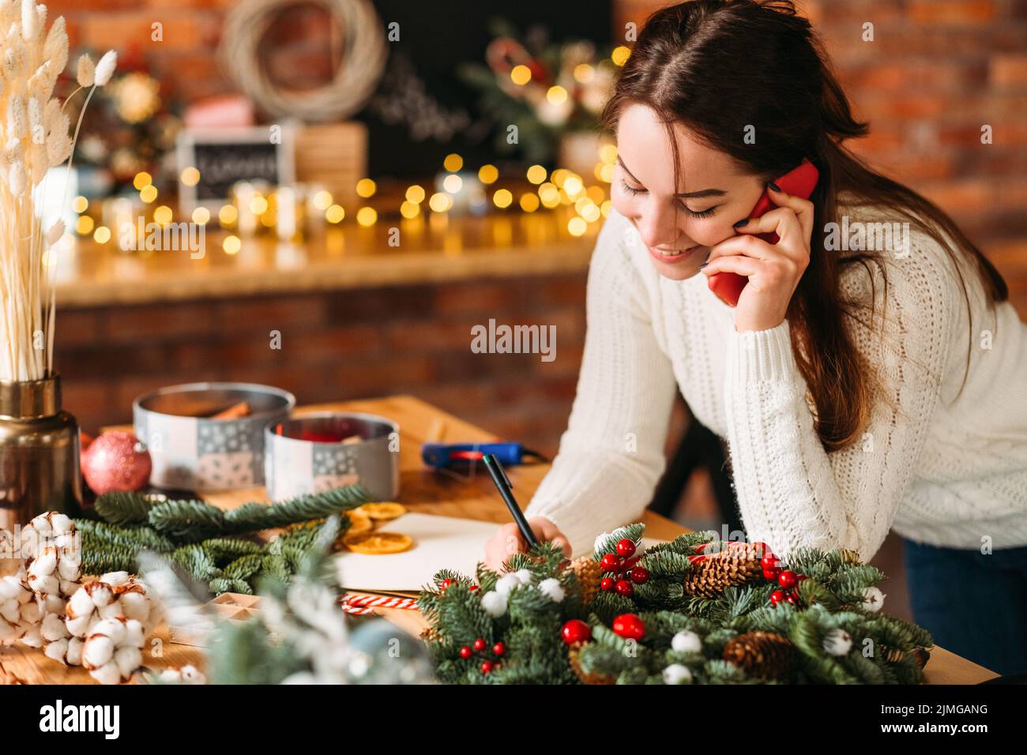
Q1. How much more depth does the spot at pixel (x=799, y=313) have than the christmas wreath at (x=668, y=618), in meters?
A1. About 0.37 metres further away.

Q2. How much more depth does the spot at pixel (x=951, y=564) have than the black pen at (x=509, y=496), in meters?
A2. About 0.41 metres further away.

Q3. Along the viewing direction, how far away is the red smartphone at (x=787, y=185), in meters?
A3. That's 1.66 metres.

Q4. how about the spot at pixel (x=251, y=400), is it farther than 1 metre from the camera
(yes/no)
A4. Yes

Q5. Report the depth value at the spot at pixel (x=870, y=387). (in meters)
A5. Estimated at 1.69 metres.

